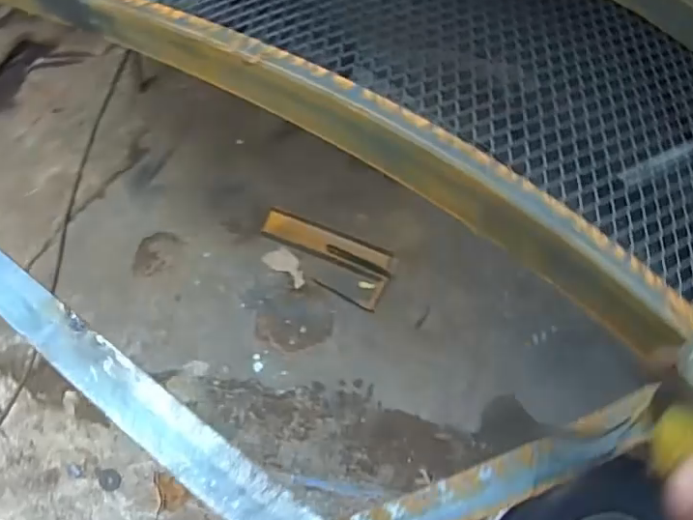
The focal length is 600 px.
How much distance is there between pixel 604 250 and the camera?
0.560 metres

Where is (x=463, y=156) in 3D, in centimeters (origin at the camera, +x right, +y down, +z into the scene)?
(12.4, -10.8, 60.6)

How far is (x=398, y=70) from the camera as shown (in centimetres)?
76.8

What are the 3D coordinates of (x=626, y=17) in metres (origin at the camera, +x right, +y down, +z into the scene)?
(0.485, -0.412, 0.853)

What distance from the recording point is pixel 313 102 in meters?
0.658

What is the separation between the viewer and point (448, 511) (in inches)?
14.87

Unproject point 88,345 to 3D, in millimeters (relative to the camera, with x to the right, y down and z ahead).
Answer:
(-161, 52, 345)

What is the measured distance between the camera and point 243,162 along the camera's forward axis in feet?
5.184

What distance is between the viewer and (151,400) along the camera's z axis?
1.082 ft

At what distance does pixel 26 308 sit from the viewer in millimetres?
355

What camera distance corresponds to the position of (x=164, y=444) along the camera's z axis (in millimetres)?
318

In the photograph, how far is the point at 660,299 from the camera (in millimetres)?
537
